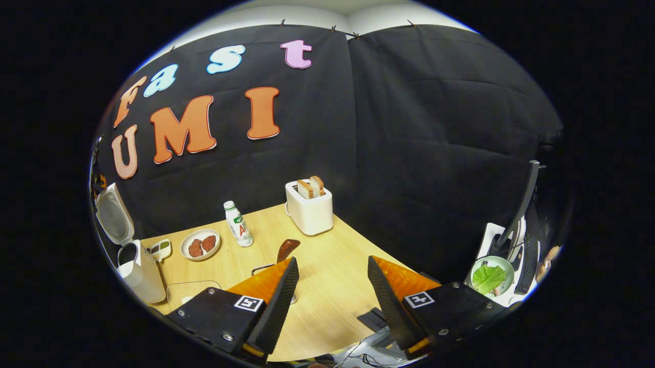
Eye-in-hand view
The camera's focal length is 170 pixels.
The wooden spoon located at (286, 249) and pixel (280, 290): distance? Tell me briefly.
Answer:
Estimated: 18.9 cm.
The wooden spoon located at (286, 249) vs pixel (373, 248), which is nearer the lens? Tell me briefly.
Answer:
the wooden spoon located at (286, 249)
Looking at this photo, what's the depth of pixel (206, 113)? Tell me briefly.
Answer:
Maybe 47.9 cm.
Distance of pixel (391, 277) relative to pixel (206, 113)? Tell me briefly.
Answer:
~80.4 cm
Work out how far pixel (329, 174) is from the camera's viewpoint. Tell me briefly.
Answer:
The depth is 88.6 cm.
What is the Euclidean distance between pixel (445, 133) and pixel (373, 248)? Tell me briefly.
Answer:
approx 56.9 cm
